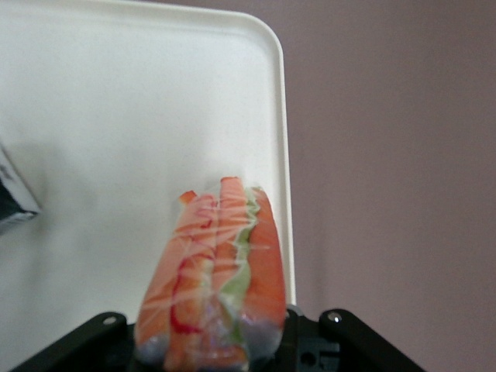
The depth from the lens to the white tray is 21.7 cm.
